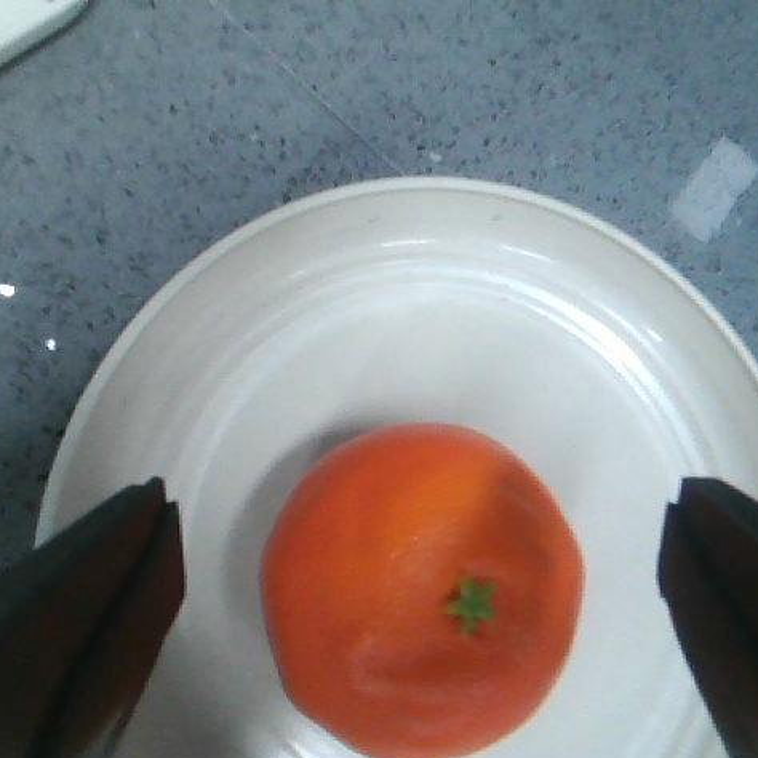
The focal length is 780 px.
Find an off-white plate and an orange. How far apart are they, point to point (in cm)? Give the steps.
Off-white plate: pixel (488, 307), depth ≈ 23.1 cm
Orange: pixel (419, 579), depth ≈ 15.1 cm
Gap in the image plane ≈ 6.0 cm
Depth gap = 23.1 - 15.1 = 8.0 cm
Straight-line distance = sqrt(gap in the image plane^2 + depth gap^2) = sqrt(6.0^2 + 8.0^2) = 10.0 cm
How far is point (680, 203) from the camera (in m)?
0.270
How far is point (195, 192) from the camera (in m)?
0.222
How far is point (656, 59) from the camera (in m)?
0.285
